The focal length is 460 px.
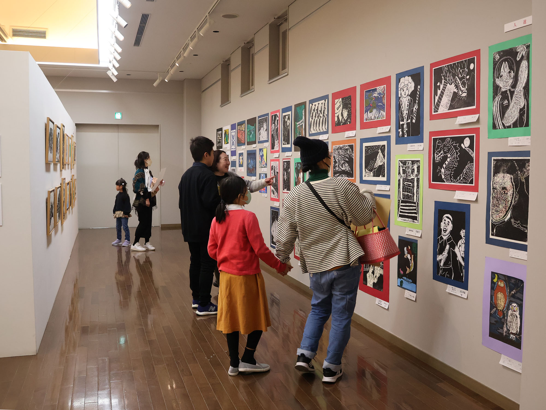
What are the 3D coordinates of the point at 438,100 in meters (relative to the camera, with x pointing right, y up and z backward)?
(1.23, 0.77, -3.44)

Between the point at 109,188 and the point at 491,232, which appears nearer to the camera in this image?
the point at 491,232

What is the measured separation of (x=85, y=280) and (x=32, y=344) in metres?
2.76

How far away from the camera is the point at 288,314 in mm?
4934

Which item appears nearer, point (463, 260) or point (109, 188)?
point (463, 260)

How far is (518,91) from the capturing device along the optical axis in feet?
9.05

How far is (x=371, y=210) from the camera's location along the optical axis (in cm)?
308

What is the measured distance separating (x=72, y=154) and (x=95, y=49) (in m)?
2.66

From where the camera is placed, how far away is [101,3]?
308 inches

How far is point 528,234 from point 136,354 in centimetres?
310

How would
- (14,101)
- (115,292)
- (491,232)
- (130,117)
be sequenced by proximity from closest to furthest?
(491,232)
(14,101)
(115,292)
(130,117)

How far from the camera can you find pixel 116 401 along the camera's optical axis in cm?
303

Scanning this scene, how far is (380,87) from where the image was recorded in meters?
4.19

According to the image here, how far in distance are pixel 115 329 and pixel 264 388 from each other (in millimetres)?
1961

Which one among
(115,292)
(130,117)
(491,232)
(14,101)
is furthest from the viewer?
(130,117)

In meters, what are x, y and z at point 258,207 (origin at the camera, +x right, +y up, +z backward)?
(-0.25, -0.04, -7.88)

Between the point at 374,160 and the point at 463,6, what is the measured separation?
150 cm

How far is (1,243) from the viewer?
3.73 metres

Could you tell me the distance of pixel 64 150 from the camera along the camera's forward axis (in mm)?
7094

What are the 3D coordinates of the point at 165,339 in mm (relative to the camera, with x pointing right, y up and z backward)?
(-975, -1217, -4191)

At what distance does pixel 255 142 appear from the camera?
7762 millimetres

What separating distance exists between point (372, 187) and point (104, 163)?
975cm

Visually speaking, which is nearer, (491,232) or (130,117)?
(491,232)
